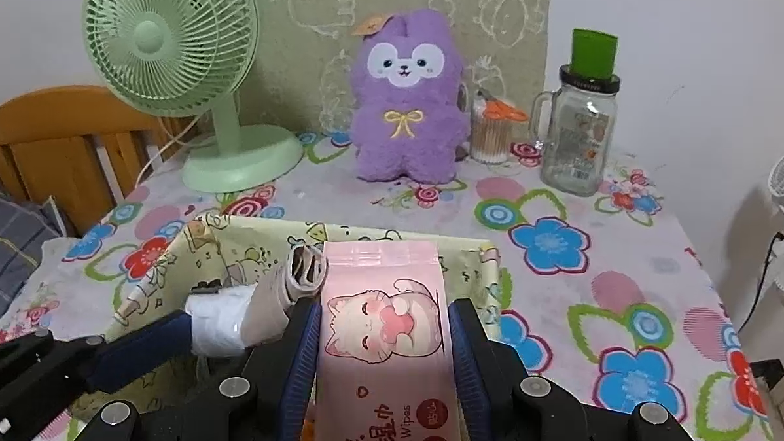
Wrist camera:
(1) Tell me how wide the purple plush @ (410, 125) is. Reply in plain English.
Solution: The purple plush @ (410, 125): about 12.3 cm.
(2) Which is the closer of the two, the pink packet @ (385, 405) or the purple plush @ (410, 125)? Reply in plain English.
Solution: The pink packet sits closer.
